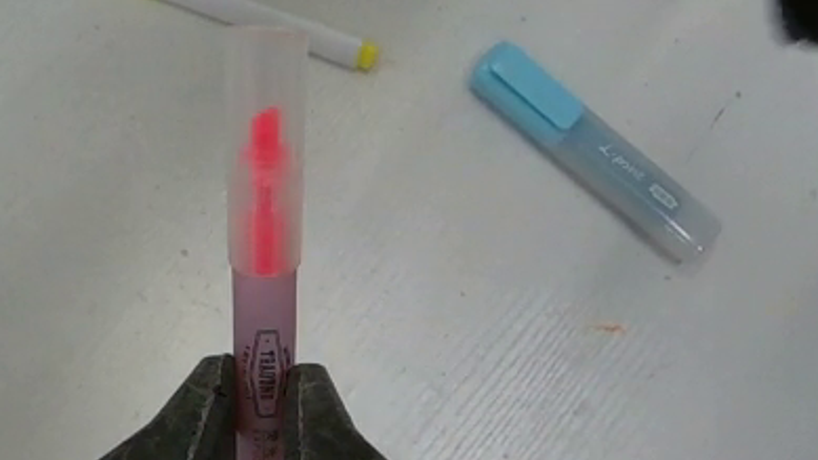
How wide is the blue highlighter near (528, 97), so I know how far to open the claw?

~2.3 cm

Give the depth of the pink highlighter near (266, 59) relative to the camera.

~12.8 cm

need distance the blue highlighter near (528, 97) to the pink highlighter near (266, 59)

~22.8 cm

Checking: how far is the blue highlighter near (528, 97) from my camera right now?

~33.0 cm

